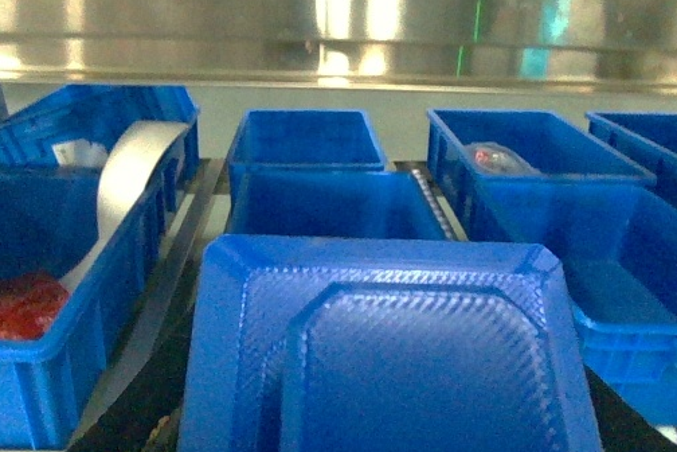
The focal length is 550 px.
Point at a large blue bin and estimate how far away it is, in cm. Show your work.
Position in the image: (572, 154)
Opposite edges: (429, 167), (641, 167)
Span in pixels = 641 - 429 = 212 px
Actual span ≈ 48.3 cm
Distance = focal length · actual span / span in pixels = 550 · 48.3 / 212 = 125.3 cm
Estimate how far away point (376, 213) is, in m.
1.062
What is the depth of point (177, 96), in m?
1.283
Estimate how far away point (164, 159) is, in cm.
106.9
